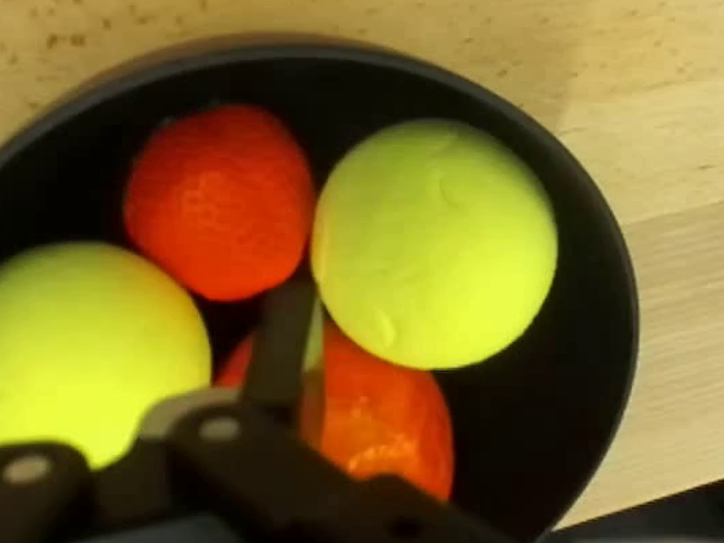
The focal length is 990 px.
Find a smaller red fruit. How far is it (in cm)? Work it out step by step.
Location: (218, 200)
Edge pixels: (150, 137), (301, 260)
Size in the image = sqrt((301 - 150)^2 + (260 - 137)^2) = 195 px
True size ≈ 4.4 cm
Distance from the camera = focal length * true size / size in the image = 990 * 4.4 / 195 = 22.3 cm
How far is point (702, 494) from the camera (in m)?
1.65
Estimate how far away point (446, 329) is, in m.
0.23
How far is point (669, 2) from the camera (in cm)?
27.3
